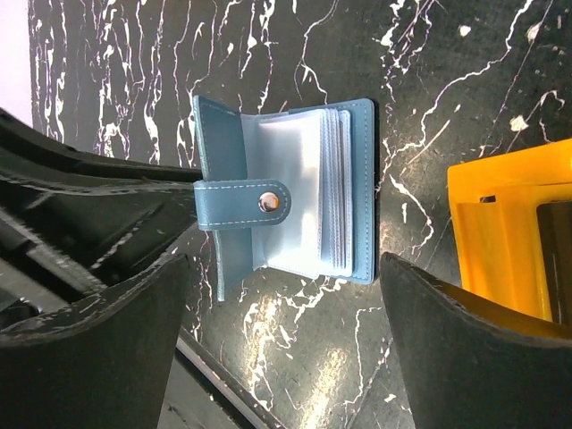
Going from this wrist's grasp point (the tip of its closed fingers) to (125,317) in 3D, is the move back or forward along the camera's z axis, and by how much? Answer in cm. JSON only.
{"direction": "back", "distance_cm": 6.1}

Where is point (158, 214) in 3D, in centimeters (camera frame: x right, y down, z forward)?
(-7.0, -0.2, 18.7)

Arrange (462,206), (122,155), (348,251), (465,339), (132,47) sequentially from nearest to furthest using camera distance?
(465,339)
(462,206)
(348,251)
(132,47)
(122,155)

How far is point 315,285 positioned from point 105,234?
0.426 ft

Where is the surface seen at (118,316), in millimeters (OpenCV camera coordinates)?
(-42, 24, 85)

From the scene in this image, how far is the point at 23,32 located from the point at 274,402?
582 millimetres

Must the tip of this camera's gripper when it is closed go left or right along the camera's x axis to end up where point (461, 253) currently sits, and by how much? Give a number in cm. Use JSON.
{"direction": "right", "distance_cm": 7.3}

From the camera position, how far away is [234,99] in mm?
253

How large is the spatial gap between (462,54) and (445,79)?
12mm

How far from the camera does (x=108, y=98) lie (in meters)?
0.367

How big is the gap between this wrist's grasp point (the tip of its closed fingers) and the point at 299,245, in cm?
6.5

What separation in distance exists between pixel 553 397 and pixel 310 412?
0.757ft

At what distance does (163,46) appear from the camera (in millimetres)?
296

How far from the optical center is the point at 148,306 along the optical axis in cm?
10.3

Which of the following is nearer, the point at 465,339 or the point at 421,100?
the point at 465,339

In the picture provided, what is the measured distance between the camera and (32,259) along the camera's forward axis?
159 millimetres

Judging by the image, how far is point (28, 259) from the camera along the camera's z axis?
15.9 centimetres

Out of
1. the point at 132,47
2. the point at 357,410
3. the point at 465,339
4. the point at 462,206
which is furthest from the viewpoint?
the point at 132,47

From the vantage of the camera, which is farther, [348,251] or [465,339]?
[348,251]

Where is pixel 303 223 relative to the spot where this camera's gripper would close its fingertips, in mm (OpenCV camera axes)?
(10, -16, 60)

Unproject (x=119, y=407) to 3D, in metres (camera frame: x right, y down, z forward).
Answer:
(-0.042, 0.047, 0.085)

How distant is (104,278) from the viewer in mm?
178

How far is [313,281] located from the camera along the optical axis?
234mm

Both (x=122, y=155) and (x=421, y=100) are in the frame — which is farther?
(x=122, y=155)

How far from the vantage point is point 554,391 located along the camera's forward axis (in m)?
0.056

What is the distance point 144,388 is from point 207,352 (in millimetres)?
242

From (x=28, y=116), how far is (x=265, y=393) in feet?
1.784
